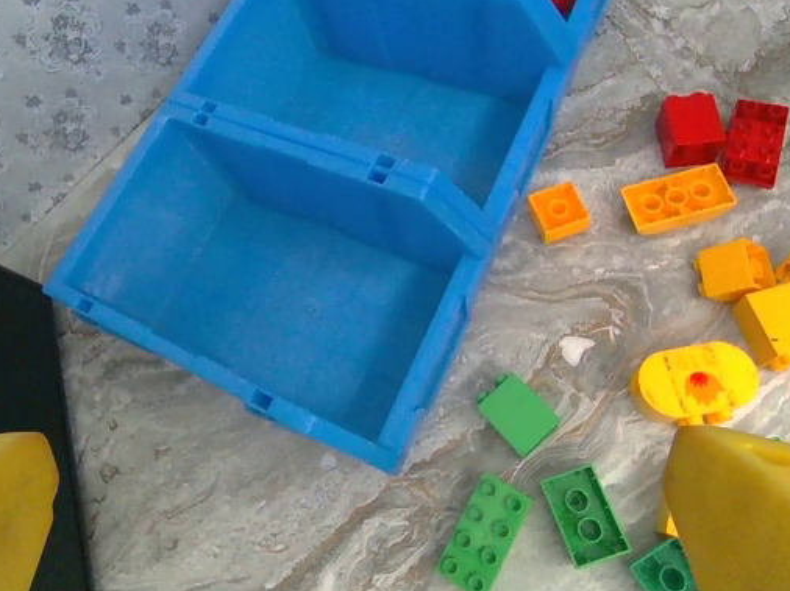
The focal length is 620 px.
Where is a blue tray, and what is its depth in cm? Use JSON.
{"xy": [294, 237], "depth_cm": 48.4}
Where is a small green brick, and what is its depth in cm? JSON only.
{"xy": [519, 414], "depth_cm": 36.3}
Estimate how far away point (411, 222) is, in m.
0.385
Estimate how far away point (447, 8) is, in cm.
43.0
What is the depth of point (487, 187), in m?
0.461
